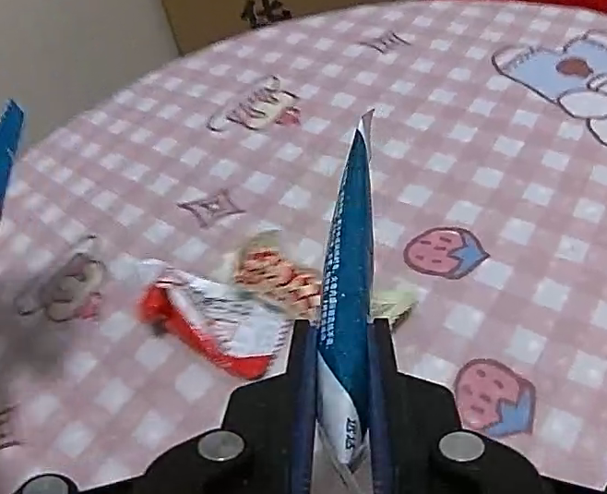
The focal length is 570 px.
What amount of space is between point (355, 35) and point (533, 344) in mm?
245

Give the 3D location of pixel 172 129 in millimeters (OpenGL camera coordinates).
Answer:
(-78, 68, -326)

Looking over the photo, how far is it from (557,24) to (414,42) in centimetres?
9.6

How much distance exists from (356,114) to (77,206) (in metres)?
0.161

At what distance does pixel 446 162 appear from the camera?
0.849ft

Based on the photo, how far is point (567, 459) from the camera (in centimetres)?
15.8

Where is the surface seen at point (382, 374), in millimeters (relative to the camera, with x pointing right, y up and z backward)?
(14, -24, -102)

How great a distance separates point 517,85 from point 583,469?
0.209 m

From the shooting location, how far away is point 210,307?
229mm

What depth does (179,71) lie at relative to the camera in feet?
1.220

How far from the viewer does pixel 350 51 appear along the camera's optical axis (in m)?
0.341

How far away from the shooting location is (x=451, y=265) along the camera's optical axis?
21.9 centimetres

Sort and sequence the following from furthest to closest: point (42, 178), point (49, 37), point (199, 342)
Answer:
point (49, 37) > point (42, 178) > point (199, 342)

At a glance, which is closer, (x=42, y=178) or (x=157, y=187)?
(x=157, y=187)

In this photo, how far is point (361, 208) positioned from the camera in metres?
0.145

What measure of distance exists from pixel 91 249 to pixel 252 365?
0.377 ft

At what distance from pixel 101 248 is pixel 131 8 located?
874 millimetres

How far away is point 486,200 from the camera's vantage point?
238mm

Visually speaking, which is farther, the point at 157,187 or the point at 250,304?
the point at 157,187

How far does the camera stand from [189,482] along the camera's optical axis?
0.074 metres

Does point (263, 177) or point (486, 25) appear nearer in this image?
point (263, 177)

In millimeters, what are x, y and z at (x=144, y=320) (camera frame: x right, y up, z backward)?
(-67, -32, -234)

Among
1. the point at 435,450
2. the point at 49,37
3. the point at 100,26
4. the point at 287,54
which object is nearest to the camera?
the point at 435,450
